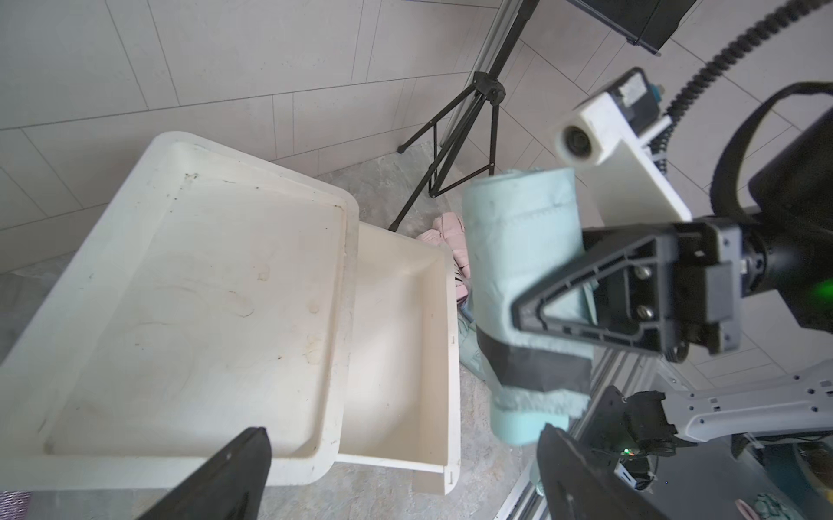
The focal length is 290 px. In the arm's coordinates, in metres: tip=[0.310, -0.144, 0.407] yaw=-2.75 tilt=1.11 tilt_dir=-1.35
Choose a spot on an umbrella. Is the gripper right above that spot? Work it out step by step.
Umbrella: pixel (518, 252)
Spot straight below the gripper: (338, 467)
Error right in the image ≈ 0.070 m
Error up in the image ≈ 0.091 m
Image right, in the arm's axes = (cos(yaw), sin(yaw)) = (cos(-2.75), sin(-2.75)) = (-0.924, -0.382)
Image up, in the arm's axes = (-sin(yaw), cos(yaw)) = (0.382, -0.924)
Move = error right × image right + error up × image up = 0.070 × (-0.924, -0.382) + 0.091 × (0.382, -0.924) = (-0.030, -0.111) m
Target = tip + move = (0.310, -0.144) + (-0.030, -0.111) = (0.280, -0.255) m
Distance to move = √((-0.030)² + (-0.111)²) = 0.115 m
Lined up (within 0.02 m)? 0.115 ≥ 0.02, so no
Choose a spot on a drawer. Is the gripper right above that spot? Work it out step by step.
Drawer: pixel (444, 359)
Spot straight below the gripper: (338, 467)
Error right in the image ≈ 0.107 m
Error up in the image ≈ 0.096 m
Image right, in the arm's axes = (cos(yaw), sin(yaw)) = (cos(-2.75), sin(-2.75)) = (-0.924, -0.382)
Image up, in the arm's axes = (-sin(yaw), cos(yaw)) = (0.382, -0.924)
Move = error right × image right + error up × image up = 0.107 × (-0.924, -0.382) + 0.096 × (0.382, -0.924) = (-0.062, -0.130) m
Target = tip + move = (0.310, -0.144) + (-0.062, -0.130) = (0.248, -0.274) m
Distance to move = √((-0.062)² + (-0.130)²) = 0.144 m
Lined up (within 0.02 m)? 0.144 ≥ 0.02, so no
